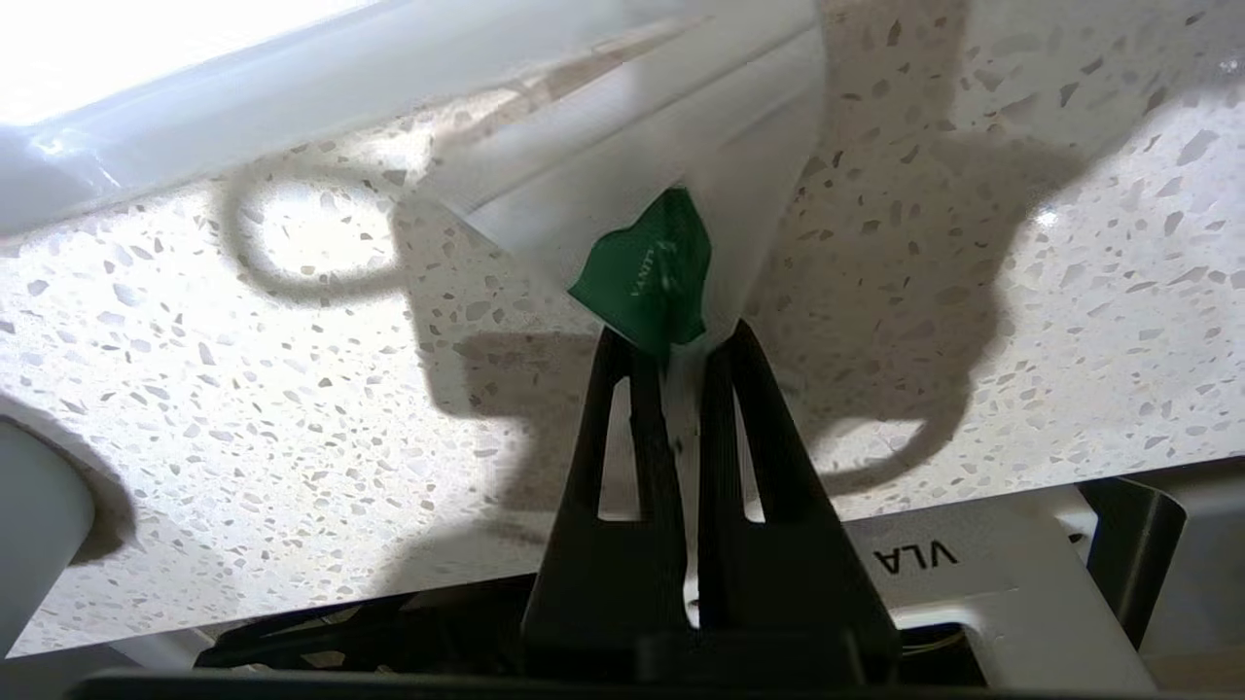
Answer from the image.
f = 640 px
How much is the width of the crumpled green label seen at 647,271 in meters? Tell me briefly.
Just about 0.023 m.
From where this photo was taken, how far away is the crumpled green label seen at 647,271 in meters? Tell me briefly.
About 0.109 m.
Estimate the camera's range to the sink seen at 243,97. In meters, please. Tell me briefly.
Depth: 0.099 m.
